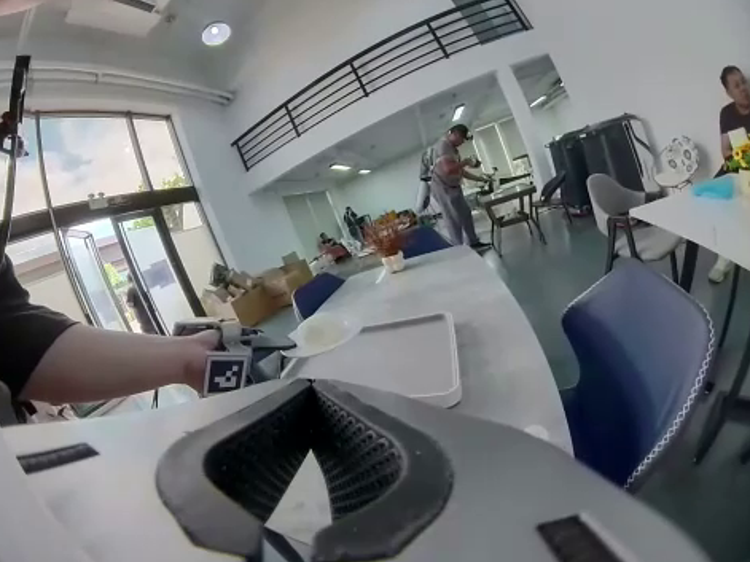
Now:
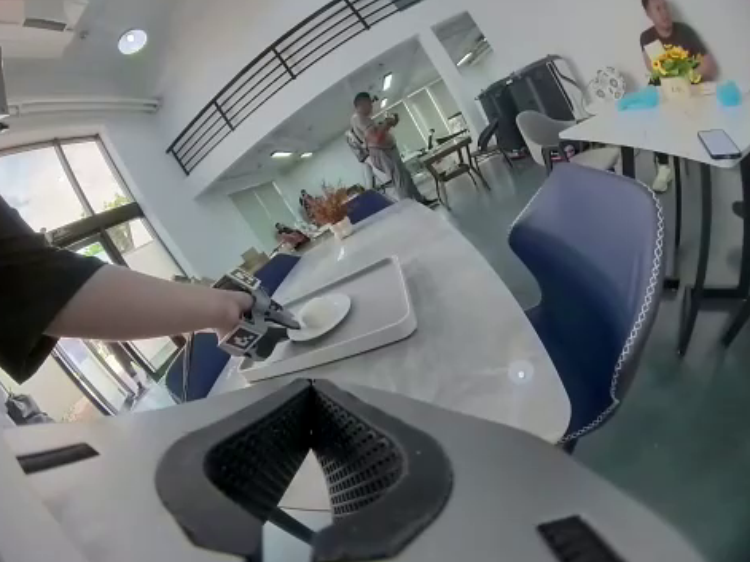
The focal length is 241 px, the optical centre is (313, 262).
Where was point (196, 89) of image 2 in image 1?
[270, 90]
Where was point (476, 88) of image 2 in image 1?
[548, 135]
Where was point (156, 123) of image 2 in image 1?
[227, 115]
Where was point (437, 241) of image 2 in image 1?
[491, 305]
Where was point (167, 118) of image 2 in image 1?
[238, 113]
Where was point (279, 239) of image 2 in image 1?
[321, 249]
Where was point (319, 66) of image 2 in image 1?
[393, 87]
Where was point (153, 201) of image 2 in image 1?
[210, 189]
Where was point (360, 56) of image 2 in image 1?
[435, 84]
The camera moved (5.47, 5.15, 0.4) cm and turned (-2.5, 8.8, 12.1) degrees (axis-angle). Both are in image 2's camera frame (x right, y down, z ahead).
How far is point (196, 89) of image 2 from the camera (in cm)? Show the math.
Same point in image 1: (270, 90)
Lens distortion: too large to triangulate
Depth by eye ≈ 389.7 cm
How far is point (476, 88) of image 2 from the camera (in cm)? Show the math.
Same point in image 1: (548, 135)
Lens distortion: too large to triangulate
Depth by eye ≈ 403.6 cm
